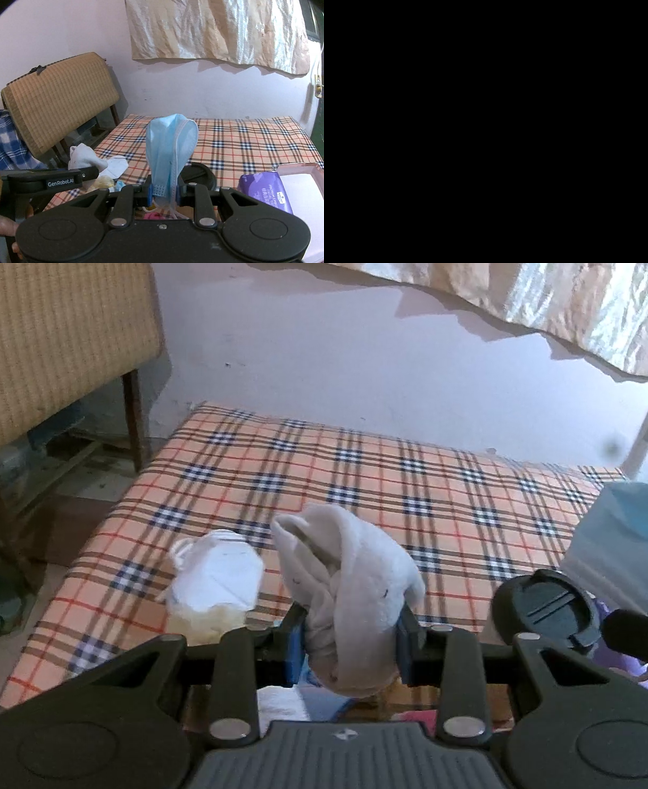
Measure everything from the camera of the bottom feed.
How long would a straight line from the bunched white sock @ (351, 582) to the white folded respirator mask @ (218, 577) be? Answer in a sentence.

Measured in 3D, the distance from the bunched white sock @ (351, 582) to the white folded respirator mask @ (218, 577) is 234 mm.

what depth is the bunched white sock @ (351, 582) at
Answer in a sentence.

The bunched white sock @ (351, 582) has a depth from the camera of 123 mm.

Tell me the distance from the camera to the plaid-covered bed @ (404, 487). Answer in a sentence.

Looking through the camera, the plaid-covered bed @ (404, 487) is about 539 mm away.

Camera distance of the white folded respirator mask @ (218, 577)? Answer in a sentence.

In this image, the depth of the white folded respirator mask @ (218, 577) is roughly 333 mm.

